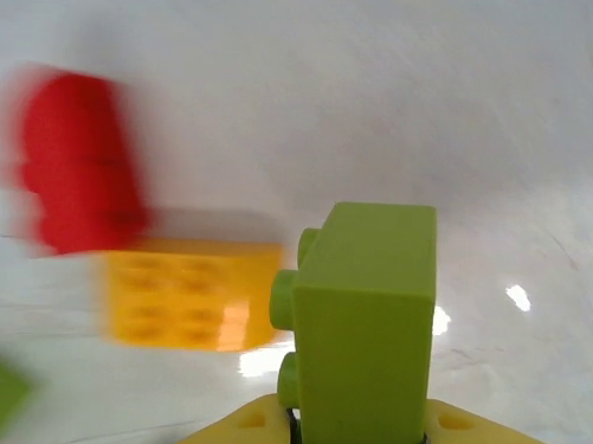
1. Compare the depth of the orange brick at (188, 293) and the lime green brick at (361, 308); which is closer to the camera?
The lime green brick
2. Compute the norm of the vector from the lime green brick at (361, 308) to the orange brick at (188, 293). I need it in meters.
0.096m
3. Before I go further, how long is the red brick at (77, 160) in meters?
0.046m
4. From the camera, how far is the red brick at (77, 160) in meters?
0.121m
